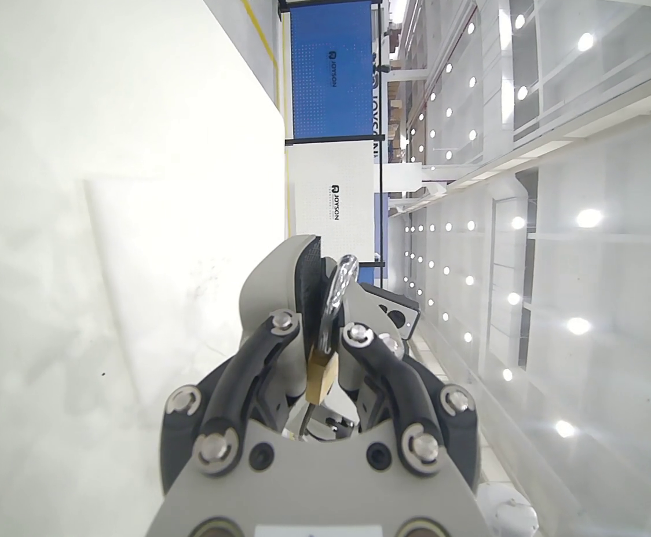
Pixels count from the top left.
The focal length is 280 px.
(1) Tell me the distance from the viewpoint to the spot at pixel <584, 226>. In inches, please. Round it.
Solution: 213in.
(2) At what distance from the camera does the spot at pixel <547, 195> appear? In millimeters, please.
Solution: 6162mm.
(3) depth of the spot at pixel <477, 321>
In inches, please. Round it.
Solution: Looks like 307in.
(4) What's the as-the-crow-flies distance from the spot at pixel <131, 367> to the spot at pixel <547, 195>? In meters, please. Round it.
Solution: The distance is about 8.15m.
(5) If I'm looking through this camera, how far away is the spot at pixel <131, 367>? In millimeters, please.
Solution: About 235mm from the camera.
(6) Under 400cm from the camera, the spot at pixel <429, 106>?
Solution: no
